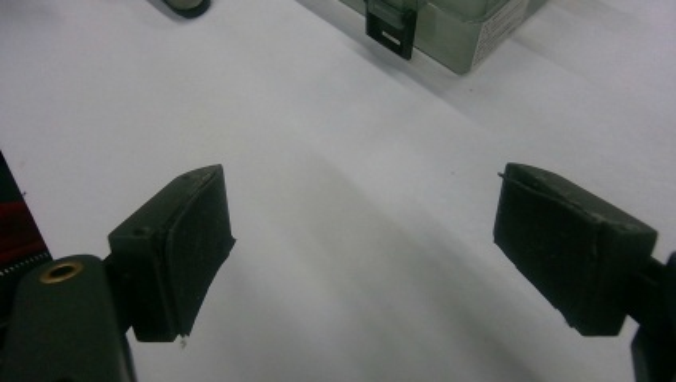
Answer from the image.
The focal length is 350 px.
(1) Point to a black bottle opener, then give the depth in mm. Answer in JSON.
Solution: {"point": null, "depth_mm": null}
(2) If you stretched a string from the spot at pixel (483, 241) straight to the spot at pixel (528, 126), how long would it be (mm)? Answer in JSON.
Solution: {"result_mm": 55}
